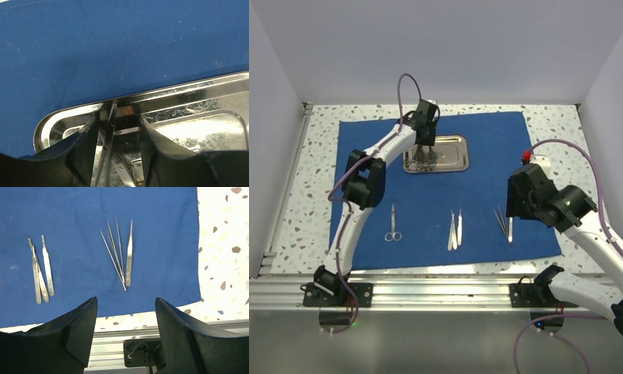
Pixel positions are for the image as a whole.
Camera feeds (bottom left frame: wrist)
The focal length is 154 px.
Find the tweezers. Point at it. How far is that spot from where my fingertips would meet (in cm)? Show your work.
Where the fingertips would meet: at (126, 301), depth ≈ 14.9 cm
Tweezers: at (128, 259), depth ≈ 31.4 cm
Ahead = object depth − fingertip depth = 31.4 − 14.9 = 16.5 cm
Right of the fingertips ≈ 0.3 cm
Down from the fingertips ≈ -6.6 cm
Straight-line distance = √(ahead² + right² + down²) = √(16.5² + 0.3² + (-6.6)²) = 17.8 cm
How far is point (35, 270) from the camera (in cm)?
31.5
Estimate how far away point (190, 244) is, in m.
0.311
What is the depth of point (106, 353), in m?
0.372
